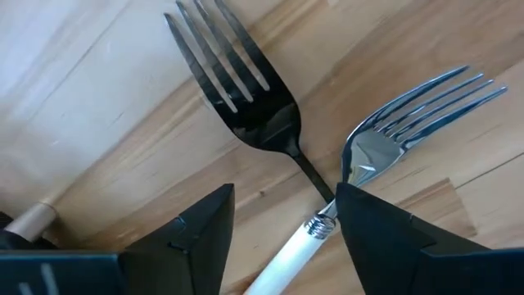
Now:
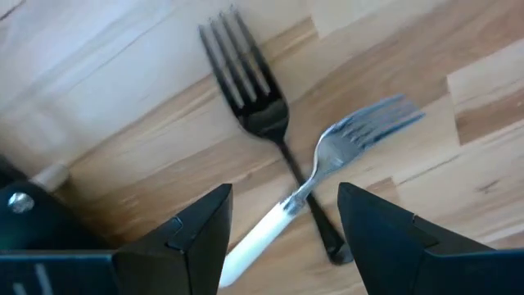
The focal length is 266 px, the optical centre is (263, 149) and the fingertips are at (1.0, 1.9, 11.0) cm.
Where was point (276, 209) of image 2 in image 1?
[300, 231]
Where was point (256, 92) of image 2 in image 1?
[251, 91]
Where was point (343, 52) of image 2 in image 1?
[366, 19]
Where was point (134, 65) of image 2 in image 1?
[98, 78]
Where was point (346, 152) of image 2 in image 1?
[384, 153]
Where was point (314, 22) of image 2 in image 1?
out of view
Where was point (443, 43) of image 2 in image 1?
out of view
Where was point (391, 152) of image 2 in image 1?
[447, 145]
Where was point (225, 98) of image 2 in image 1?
[212, 105]
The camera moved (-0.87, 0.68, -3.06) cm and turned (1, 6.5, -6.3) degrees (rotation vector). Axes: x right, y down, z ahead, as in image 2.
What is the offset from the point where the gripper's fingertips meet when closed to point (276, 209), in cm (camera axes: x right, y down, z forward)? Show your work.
Match in image 1: (300, 231)
Lens distortion: small
Corrected for the turn = (300, 231) rotated by (-1, -6.5, 6.3) degrees = (260, 237)
Shift in y = 237 - 209 = 28 px
Pixels from centre = 237 - 149 = 88 px
Depth = (focal length * move down - pixels from centre * move ahead) / shift = (266 * 0.68 - 88 * (-3.06)) / 28 = (180.88 - (-269.28)) / 28 = 450.16 / 28 = 16.1 cm
Right of the camera = (x - centre x) * depth / focal length = (276 - 263) * 16.1 / 266 = 0.8 cm
Down from the camera = (y - centre y) * depth / focal length = (209 - 149) * 16.1 / 266 = 3.6 cm
From the fingertips = (right, down, depth) - fingertips = (0.8, 3.6, 16.1) - (1.0, 1.9, 11.0) = (-0.2, 1.7, 5.1) cm
If I closed now, would that point be between the fingertips? no
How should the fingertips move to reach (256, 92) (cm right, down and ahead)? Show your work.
Match in image 1: (251, 91)
Lens distortion: small
Corrected for the turn = (251, 91) rotated by (-1, -6.5, 6.3) degrees = (227, 93)
Shift in x = 227 - 256 = -29 px
Pixels from centre = 227 - 263 = -36 px
Depth = (focal length * move right - pixels from centre * move ahead) / shift = (266 * (-0.87) - (-36) * (-3.06)) / (-29) = (-231.42 - 110.16) / (-29) = -341.58 / (-29) = 11.8 cm
Right of the camera = (x - centre x) * depth / focal length = (256 - 263) * 11.8 / 266 = -0.3 cm
Down from the camera = (y - centre y) * depth / focal length = (92 - 149) * 11.8 / 266 = -2.5 cm
From the fingertips = (right, down, depth) - fingertips = (-0.3, -2.5, 11.8) - (1.0, 1.9, 11.0) = (-1.3, -4.4, 0.8) cm
If I closed now, would that point be between the fingertips? no
